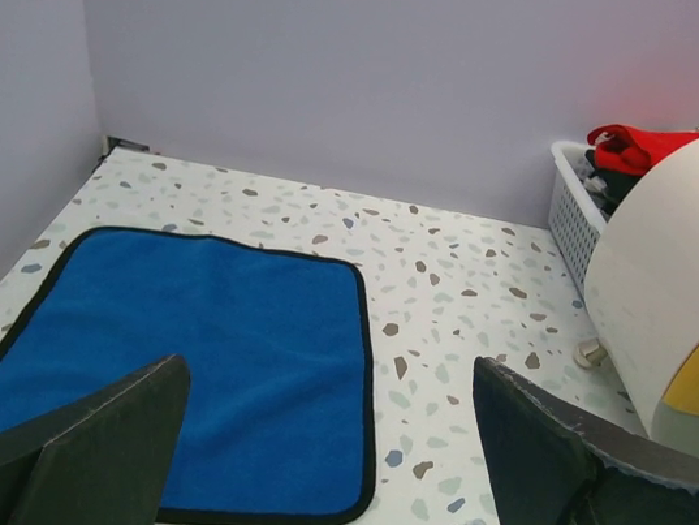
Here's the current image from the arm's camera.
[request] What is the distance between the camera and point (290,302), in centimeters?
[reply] 47 cm
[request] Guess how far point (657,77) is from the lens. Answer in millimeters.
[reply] 606 mm
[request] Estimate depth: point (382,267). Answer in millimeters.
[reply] 548 mm
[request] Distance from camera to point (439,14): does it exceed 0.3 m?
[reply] Yep
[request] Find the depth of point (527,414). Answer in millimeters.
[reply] 101 mm
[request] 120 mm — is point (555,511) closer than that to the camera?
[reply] Yep
